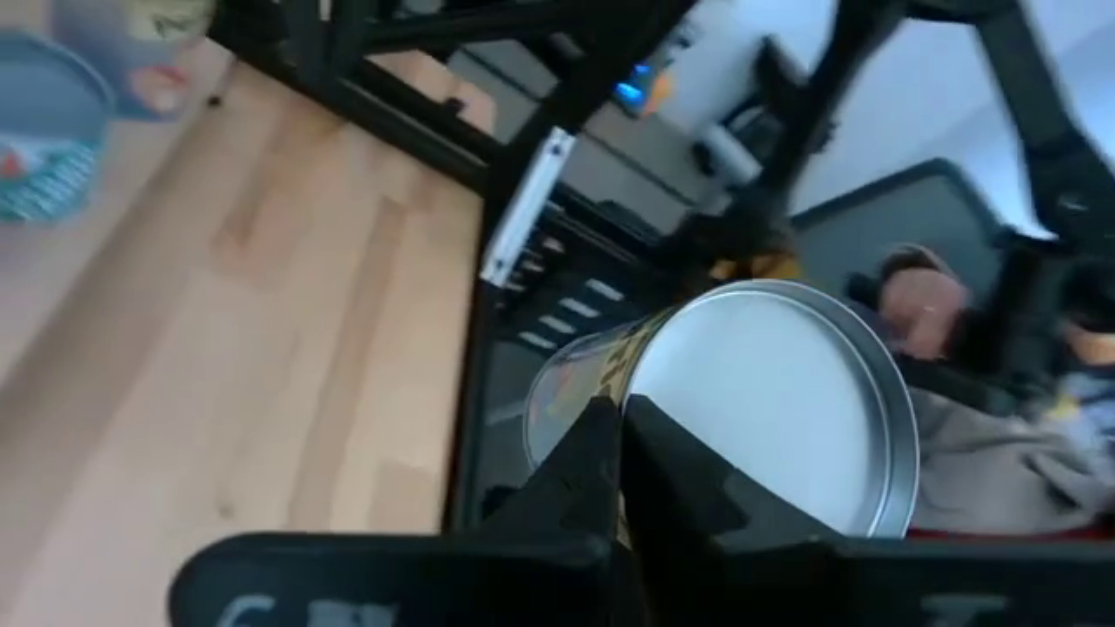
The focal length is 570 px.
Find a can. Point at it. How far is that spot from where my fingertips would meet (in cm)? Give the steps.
Where the fingertips would meet: pixel (615, 418), depth ≈ 11.0 cm
Can: pixel (56, 103), depth ≈ 25.0 cm
Forward = object depth - fingertip depth = 25.0 - 11.0 = 14.0 cm
Right of the fingertips ≈ -23.7 cm
Down from the fingertips ≈ -11.6 cm
Straight-line distance = √(forward² + right² + down²) = √(14.0² + (-23.7)² + (-11.6)²) = 29.9 cm
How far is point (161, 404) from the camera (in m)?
0.303
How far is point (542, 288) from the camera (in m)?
0.665
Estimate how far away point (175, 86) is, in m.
0.325
